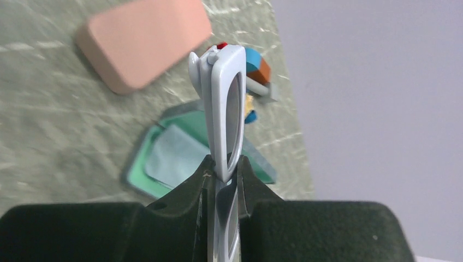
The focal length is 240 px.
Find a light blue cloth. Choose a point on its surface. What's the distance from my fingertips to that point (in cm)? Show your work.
Where the fingertips would meet: at (226, 159), depth ≈ 14.9 cm
Light blue cloth: at (177, 155), depth ≈ 26.8 cm
Forward = object depth - fingertip depth = 26.8 - 14.9 = 11.9 cm
Right of the fingertips ≈ -6.0 cm
Down from the fingertips ≈ 1.0 cm
Distance = √(forward² + right² + down²) = √(11.9² + (-6.0)² + 1.0²) = 13.4 cm
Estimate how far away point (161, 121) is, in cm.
23.8
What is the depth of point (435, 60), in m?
0.460
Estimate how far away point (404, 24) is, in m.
0.465
